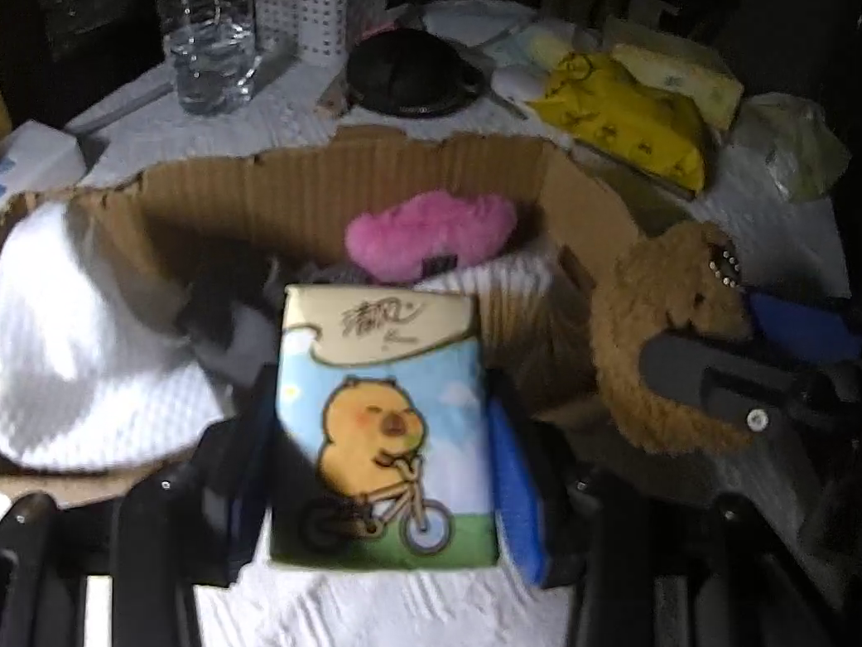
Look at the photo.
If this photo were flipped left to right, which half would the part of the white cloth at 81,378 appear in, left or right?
right

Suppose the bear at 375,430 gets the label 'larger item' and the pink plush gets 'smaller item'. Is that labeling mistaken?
yes

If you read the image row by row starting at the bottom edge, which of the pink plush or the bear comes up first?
the bear

